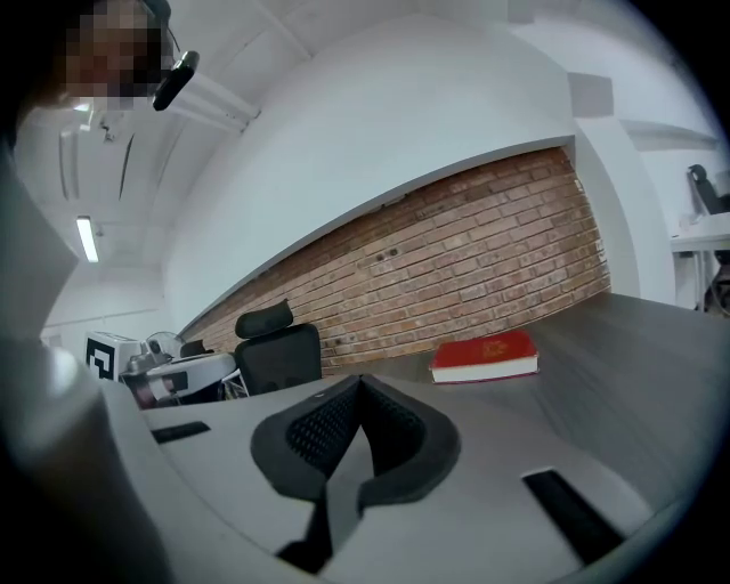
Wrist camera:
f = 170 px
Depth-wise, which is further back, the spot at pixel (x=314, y=209) or the spot at pixel (x=210, y=242)?
The spot at pixel (x=210, y=242)
Estimate the distance that separates the spot at pixel (x=219, y=237) and the spot at pixel (x=314, y=209).
~109.7 cm
Answer this for the image: the spot at pixel (x=240, y=285) closer to the camera than the spot at pixel (x=457, y=186)? Yes or no?
No
For this image, is the spot at pixel (x=419, y=343) less than 120 cm away from the camera? Yes or no?
Yes
What's the distance from my viewpoint to the spot at pixel (x=219, y=237)?
~121.4 cm
More than 200 cm between the camera and the spot at pixel (x=219, y=242)? Yes or no?
No
